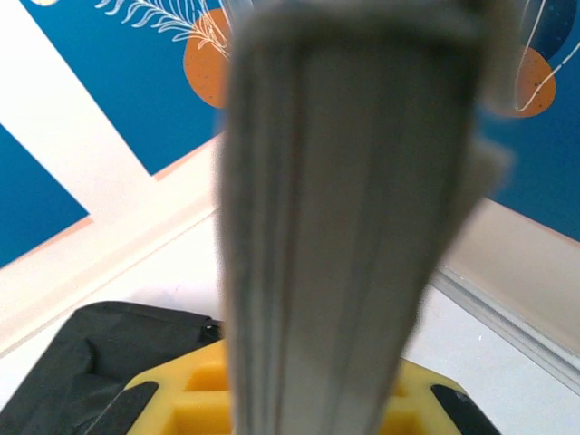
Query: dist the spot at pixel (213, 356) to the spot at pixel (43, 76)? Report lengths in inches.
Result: Looks like 23.2 in.
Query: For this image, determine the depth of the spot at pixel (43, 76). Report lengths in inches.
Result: Its depth is about 19.8 in.
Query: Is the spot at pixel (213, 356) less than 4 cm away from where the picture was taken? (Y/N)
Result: N
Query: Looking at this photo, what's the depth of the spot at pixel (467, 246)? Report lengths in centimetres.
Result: Looks like 46.0 cm.
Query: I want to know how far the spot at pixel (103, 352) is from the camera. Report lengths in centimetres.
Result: 43.8 cm from the camera.
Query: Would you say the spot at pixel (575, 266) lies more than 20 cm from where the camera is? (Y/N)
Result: Y
